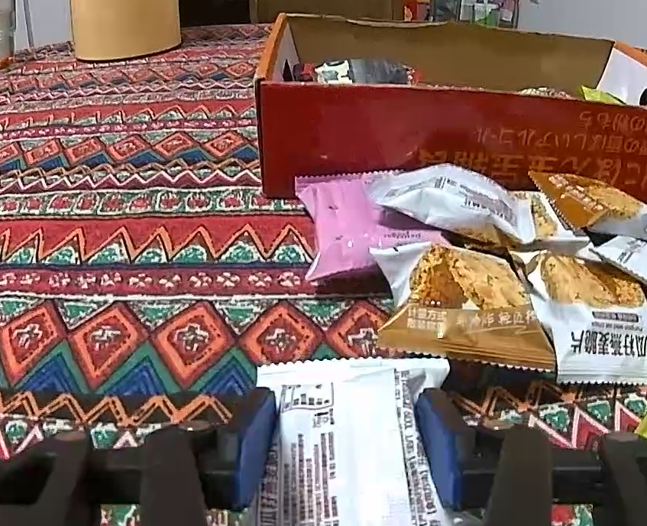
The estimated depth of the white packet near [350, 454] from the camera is 131mm.
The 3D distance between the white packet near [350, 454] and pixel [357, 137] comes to 209mm.
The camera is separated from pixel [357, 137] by 306mm.
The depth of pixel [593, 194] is 284mm.
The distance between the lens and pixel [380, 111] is 296mm.
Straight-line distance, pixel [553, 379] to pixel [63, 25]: 2957mm.
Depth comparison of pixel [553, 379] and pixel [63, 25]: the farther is pixel [63, 25].
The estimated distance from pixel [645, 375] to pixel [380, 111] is 187mm.
